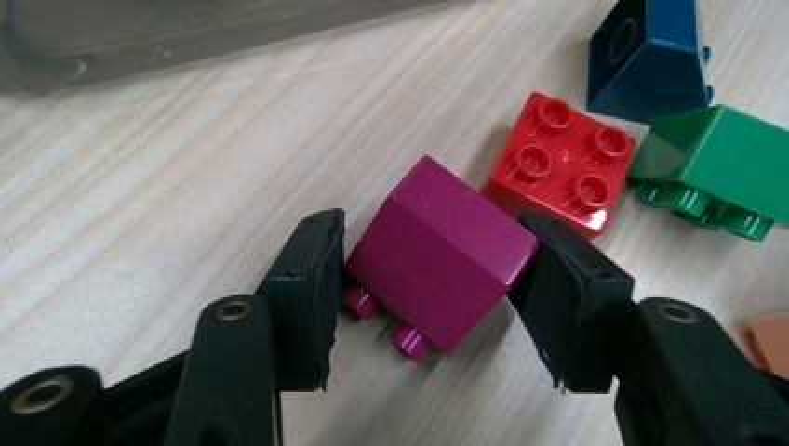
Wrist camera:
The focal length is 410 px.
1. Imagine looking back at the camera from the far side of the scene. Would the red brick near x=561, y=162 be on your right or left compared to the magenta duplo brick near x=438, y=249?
left
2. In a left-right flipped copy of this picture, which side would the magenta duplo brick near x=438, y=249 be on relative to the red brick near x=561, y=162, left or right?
right
